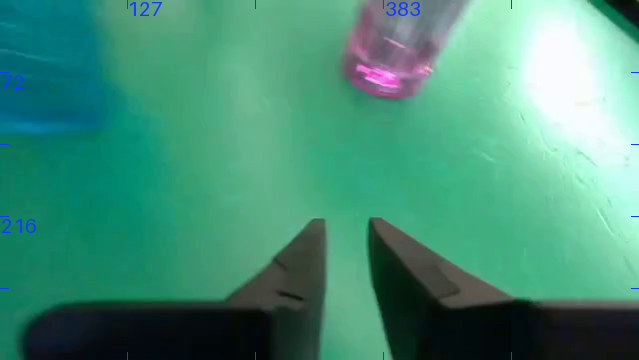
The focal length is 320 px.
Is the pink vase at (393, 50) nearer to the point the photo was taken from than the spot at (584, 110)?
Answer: Yes
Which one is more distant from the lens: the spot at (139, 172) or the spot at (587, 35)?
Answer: The spot at (587, 35)
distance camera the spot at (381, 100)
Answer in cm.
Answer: Around 24.8 cm
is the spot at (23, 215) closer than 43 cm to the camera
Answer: Yes
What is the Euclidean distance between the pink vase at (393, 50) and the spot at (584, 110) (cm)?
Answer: Around 19.1 cm
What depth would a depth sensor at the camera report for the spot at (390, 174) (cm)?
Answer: Around 21.6 cm
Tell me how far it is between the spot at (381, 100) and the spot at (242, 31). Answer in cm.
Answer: Around 12.8 cm
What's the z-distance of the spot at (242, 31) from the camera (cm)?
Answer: Around 26.7 cm
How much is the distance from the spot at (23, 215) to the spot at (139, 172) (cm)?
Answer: Around 6.0 cm
